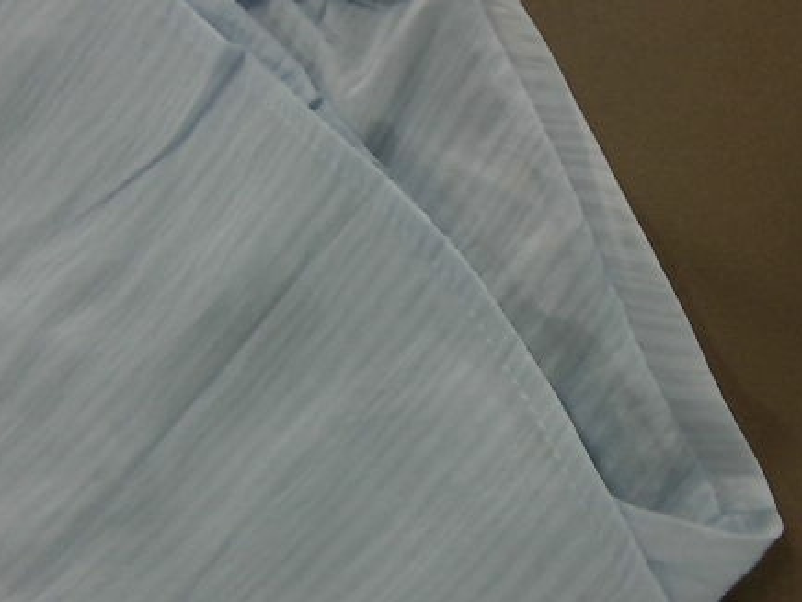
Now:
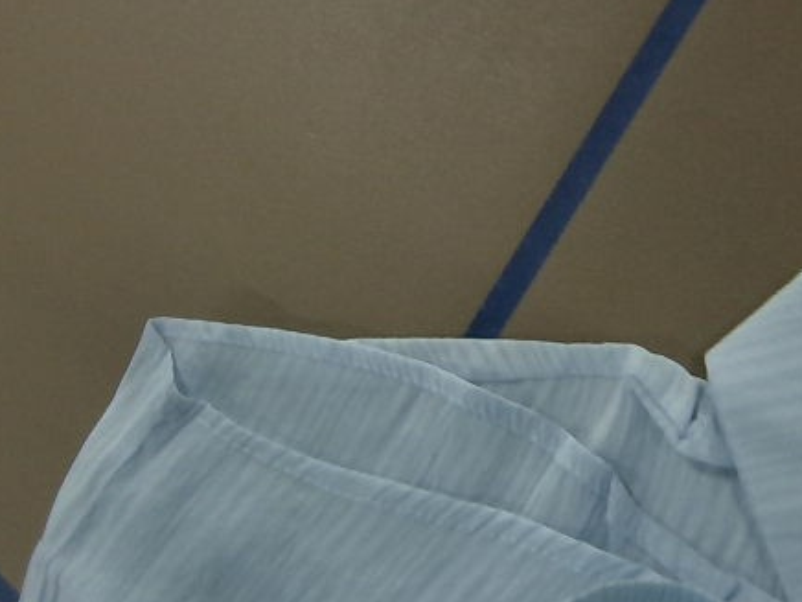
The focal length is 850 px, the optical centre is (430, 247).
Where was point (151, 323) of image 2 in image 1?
out of view
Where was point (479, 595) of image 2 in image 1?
out of view
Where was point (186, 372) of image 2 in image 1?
out of view
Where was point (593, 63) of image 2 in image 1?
out of view
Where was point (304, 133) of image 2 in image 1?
out of view
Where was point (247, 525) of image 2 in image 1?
out of view
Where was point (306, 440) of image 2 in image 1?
out of view
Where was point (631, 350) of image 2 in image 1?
out of view
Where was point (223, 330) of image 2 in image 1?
out of view
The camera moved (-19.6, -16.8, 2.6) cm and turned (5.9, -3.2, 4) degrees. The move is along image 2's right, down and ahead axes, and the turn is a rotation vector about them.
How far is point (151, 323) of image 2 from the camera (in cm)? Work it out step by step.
In image 1: out of view, so can't triangulate
Depth by eye ≈ 30.6 cm
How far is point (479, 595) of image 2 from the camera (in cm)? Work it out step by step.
In image 1: out of view, so can't triangulate
Depth by eye ≈ 25.2 cm
